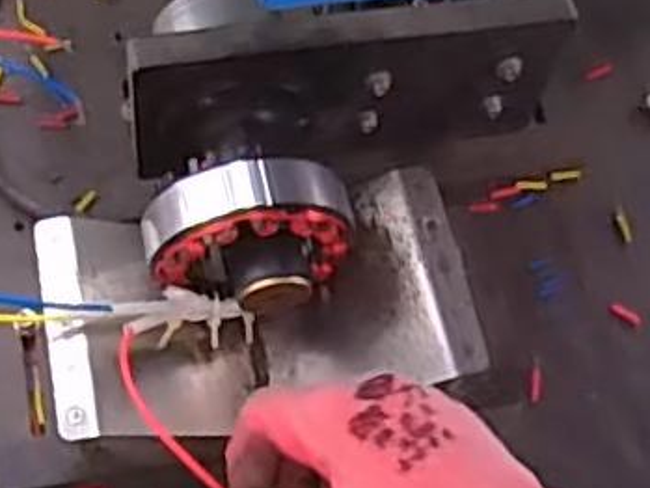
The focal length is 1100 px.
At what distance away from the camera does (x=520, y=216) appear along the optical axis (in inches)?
22.81

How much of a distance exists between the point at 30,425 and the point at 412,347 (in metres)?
0.173

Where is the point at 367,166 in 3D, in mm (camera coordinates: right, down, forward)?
(22, -40, 578)

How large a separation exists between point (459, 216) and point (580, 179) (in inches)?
2.70

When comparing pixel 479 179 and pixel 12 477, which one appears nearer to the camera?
pixel 12 477

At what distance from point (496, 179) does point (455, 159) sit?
0.024 m

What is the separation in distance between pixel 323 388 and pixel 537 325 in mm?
183

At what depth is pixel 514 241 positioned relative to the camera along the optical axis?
0.572 metres

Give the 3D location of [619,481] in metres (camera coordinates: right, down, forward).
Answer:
(0.136, 0.110, 0.530)

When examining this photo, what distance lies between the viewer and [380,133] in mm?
518

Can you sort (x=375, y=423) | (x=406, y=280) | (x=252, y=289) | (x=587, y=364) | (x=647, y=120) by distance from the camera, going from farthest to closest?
(x=647, y=120) → (x=587, y=364) → (x=406, y=280) → (x=252, y=289) → (x=375, y=423)

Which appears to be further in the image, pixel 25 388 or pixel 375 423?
pixel 25 388

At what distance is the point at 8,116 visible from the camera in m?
0.565

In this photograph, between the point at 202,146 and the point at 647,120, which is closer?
the point at 202,146

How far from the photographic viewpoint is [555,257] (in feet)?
1.877

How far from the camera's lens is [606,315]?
1.838ft

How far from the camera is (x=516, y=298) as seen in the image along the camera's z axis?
557mm

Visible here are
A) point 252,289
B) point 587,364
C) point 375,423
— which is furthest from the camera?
point 587,364

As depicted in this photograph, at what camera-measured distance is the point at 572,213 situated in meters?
0.583

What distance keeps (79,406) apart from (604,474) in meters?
0.249

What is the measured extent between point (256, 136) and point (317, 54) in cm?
4.5

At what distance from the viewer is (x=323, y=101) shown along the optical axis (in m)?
0.490

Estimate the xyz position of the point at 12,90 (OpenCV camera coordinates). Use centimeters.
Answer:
(-16.5, -8.1, 57.1)
